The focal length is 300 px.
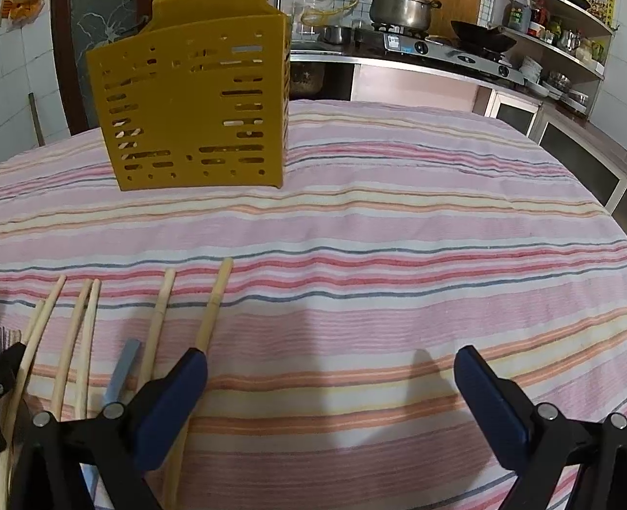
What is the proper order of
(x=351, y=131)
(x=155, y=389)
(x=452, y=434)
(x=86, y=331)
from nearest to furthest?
(x=155, y=389), (x=452, y=434), (x=86, y=331), (x=351, y=131)

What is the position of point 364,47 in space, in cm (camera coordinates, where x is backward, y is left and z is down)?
(-95.5, -18.6, -81.1)

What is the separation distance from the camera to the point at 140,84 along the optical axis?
0.524 feet

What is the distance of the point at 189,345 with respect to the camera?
12.7 cm

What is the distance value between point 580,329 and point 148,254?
277 mm

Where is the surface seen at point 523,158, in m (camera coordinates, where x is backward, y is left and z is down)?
(-0.294, -0.261, -0.124)

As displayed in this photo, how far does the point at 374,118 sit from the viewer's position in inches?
12.41

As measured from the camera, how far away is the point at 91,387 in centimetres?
10.5

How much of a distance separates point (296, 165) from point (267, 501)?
231 millimetres

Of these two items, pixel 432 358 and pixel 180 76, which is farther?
pixel 180 76

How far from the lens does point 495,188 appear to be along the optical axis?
0.24 meters

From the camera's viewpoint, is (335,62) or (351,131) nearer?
(351,131)

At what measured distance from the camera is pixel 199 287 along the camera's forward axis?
15.0cm

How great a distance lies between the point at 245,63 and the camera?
16.0cm

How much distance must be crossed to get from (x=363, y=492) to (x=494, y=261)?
15.6 centimetres

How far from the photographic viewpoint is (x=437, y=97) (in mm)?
964

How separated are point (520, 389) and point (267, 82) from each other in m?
0.21

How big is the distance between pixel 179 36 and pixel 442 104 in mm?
1129

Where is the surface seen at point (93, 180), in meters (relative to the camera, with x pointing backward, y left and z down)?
(-0.229, 0.218, -0.074)

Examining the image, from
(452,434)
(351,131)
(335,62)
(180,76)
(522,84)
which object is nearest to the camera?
(452,434)

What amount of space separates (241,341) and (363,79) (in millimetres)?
978

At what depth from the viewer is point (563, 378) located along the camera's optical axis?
109 mm

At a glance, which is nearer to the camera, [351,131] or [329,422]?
[329,422]
